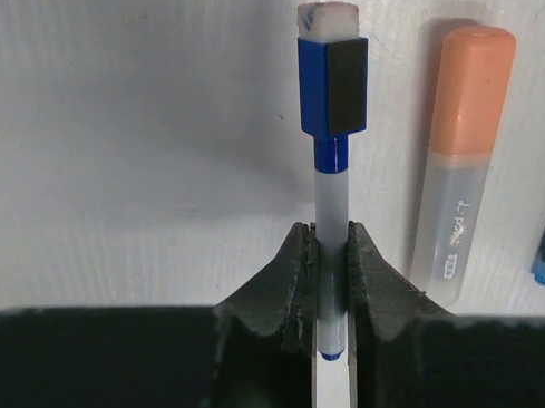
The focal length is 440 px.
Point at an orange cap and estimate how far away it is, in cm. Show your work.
Location: (476, 57)
Edge pixels: (461, 155), (482, 26)
Size in pixels = √((482 − 461)² + (155 − 26)²) = 131 px
Actual size ≈ 4.2 cm
Distance = focal length × actual size ÷ size in pixels = 440 × 4.2 ÷ 131 = 14.1 cm
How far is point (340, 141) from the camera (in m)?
0.107
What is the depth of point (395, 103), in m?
0.153
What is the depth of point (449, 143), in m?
0.148
